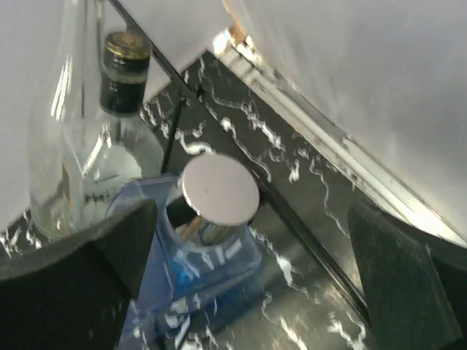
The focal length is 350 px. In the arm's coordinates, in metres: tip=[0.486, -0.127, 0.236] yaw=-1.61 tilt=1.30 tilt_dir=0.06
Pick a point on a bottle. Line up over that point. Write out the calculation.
Bottle: at (72, 125)
Spot straight below the gripper: (315, 264)
Gap right in the picture: about -0.183 m
Gap up in the picture: about 0.109 m
Picture right, in the arm's axes = (cos(yaw), sin(yaw)) = (cos(-1.61), sin(-1.61)) = (-0.039, -0.999)
Picture up, in the arm's axes = (-sin(yaw), cos(yaw)) = (0.999, -0.039)
Move = gap right * picture right + gap up * picture up = -0.183 * (-0.039, -0.999) + 0.109 * (0.999, -0.039) = (0.116, 0.179) m
New position = tip + move = (0.486, -0.127) + (0.116, 0.179) = (0.602, 0.052) m
Length of the move = sqrt(0.116^2 + 0.179^2) = 0.213 m
Lined up already (within 0.02 m)? 0.213 >= 0.02, so no
